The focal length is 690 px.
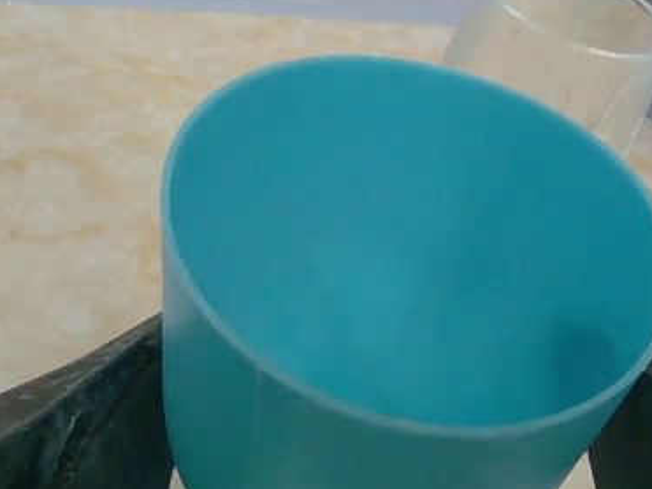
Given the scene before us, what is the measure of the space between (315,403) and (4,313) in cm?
25.3

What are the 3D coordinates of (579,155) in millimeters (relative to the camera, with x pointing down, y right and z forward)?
(-16, 47, 123)

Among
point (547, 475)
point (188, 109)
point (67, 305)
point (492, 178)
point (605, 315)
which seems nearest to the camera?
point (547, 475)

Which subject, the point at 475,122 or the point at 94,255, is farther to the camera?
the point at 94,255

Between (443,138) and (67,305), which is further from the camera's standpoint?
(67,305)

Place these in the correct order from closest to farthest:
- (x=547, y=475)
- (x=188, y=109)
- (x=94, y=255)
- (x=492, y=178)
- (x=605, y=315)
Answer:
(x=547, y=475) → (x=605, y=315) → (x=492, y=178) → (x=94, y=255) → (x=188, y=109)

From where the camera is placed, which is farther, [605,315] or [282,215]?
[282,215]

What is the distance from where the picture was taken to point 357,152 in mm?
137

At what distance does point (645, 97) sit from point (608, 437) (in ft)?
0.373

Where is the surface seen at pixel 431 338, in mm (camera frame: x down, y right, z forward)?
(21, 24, 154)

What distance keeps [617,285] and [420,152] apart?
1.85 inches

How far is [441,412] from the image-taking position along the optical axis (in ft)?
0.506

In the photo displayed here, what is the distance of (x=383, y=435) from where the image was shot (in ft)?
0.249

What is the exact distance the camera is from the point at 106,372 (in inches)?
4.40

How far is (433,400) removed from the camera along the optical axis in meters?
0.156

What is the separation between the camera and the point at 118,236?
1.093 feet

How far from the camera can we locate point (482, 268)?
0.143 meters

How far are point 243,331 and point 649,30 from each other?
15.0 cm

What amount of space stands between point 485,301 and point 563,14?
0.117 metres

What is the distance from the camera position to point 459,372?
0.150 m

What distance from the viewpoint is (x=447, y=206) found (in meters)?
0.142

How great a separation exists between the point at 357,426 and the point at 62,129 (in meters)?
0.343

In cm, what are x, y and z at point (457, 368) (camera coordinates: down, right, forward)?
(2.7, 2.9, 15.1)
